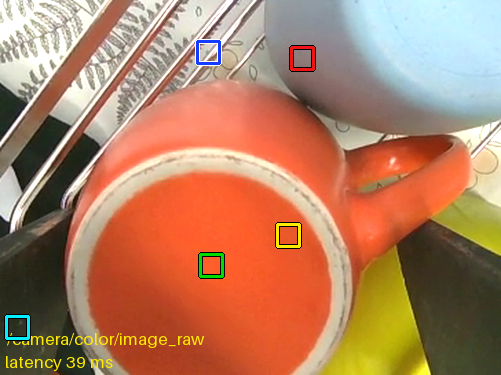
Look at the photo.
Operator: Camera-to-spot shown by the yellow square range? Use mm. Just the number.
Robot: 105
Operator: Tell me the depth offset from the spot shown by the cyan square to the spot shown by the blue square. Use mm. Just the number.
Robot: 113
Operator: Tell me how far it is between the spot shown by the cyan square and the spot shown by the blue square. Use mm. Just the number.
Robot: 145
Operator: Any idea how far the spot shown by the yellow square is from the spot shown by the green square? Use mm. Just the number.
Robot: 16
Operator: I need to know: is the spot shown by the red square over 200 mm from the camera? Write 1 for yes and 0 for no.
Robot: 0
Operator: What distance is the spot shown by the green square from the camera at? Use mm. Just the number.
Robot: 108
